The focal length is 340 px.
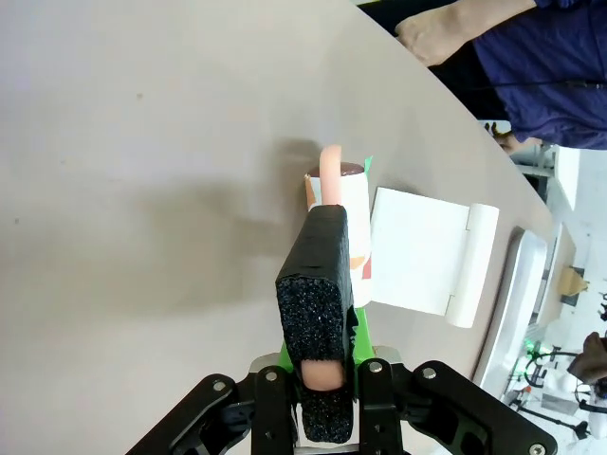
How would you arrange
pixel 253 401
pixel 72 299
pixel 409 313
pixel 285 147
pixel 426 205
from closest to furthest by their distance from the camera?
1. pixel 253 401
2. pixel 72 299
3. pixel 285 147
4. pixel 426 205
5. pixel 409 313

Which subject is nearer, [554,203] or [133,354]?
[133,354]

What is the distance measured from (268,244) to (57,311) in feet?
0.48

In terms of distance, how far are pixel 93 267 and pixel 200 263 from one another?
0.220 feet

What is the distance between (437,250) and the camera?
285 millimetres

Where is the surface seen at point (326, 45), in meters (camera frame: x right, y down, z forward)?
(0.013, -0.152, 0.231)

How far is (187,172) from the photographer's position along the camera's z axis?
0.622 ft

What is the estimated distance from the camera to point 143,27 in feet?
0.49

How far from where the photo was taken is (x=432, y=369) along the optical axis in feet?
0.34

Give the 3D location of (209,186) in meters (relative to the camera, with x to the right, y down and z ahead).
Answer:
(-0.061, -0.036, 0.201)

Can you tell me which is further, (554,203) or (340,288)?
(554,203)

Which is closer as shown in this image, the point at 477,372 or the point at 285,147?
the point at 285,147

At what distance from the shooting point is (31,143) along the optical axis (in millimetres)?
128

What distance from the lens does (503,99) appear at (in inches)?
17.40

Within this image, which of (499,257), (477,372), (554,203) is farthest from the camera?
(554,203)

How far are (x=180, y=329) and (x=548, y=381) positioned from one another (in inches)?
86.66

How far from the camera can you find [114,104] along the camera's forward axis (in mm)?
153

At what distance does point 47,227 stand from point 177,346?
11.1cm

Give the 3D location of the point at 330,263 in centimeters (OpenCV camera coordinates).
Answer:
(0.6, 0.6, 10.5)

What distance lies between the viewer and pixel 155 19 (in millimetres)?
152

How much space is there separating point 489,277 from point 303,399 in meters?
0.53

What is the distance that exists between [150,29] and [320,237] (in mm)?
154

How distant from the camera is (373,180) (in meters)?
0.29
